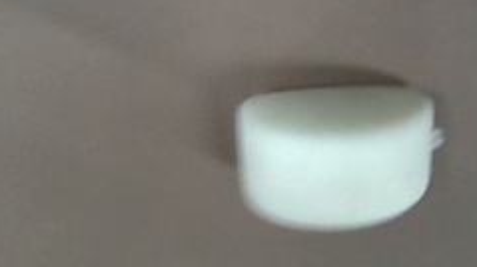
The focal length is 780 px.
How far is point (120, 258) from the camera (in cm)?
28.9
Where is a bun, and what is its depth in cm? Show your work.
Pixel: (338, 160)
Endpoints: (235, 163), (435, 153)
Size in pixels = sqrt((435 - 235)**2 + (163 - 153)**2) = 200 px
True size ~ 6.5 cm
Distance = focal length * true size / size in pixels = 780 * 6.5 / 200 = 25.4 cm
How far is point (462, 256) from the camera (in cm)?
28.8
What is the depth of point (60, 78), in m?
0.26
